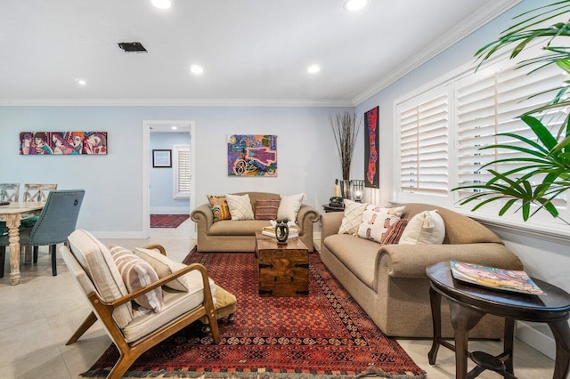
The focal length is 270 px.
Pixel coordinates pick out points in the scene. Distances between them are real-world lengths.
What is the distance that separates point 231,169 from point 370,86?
268 centimetres

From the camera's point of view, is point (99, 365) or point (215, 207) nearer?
point (99, 365)

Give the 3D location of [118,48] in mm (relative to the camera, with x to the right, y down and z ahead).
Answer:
(-1791, -1514, 2848)

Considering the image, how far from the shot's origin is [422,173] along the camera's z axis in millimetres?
2965

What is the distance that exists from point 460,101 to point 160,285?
112 inches

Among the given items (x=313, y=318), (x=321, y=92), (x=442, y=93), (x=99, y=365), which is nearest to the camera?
(x=99, y=365)

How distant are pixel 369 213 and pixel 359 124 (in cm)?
219

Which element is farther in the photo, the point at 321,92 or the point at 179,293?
the point at 321,92

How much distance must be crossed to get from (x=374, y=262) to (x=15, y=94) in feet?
20.2

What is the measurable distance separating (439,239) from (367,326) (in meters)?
0.89

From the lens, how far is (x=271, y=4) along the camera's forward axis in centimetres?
210

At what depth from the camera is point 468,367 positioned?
1702 millimetres

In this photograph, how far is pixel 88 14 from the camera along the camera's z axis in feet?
7.36

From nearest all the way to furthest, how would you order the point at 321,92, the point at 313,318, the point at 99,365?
the point at 99,365, the point at 313,318, the point at 321,92

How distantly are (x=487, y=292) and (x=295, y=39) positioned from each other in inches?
101

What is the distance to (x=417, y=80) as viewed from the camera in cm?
307

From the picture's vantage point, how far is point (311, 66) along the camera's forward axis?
10.8ft

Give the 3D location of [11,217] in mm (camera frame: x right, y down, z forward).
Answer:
(-2851, 292, 2764)

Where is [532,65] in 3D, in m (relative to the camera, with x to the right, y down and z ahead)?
(1.70, -0.86, 1.83)

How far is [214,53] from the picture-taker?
296 cm

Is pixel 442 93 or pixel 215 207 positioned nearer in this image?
pixel 442 93

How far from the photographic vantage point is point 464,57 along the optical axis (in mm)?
2416

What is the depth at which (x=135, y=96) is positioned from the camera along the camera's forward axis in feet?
15.0
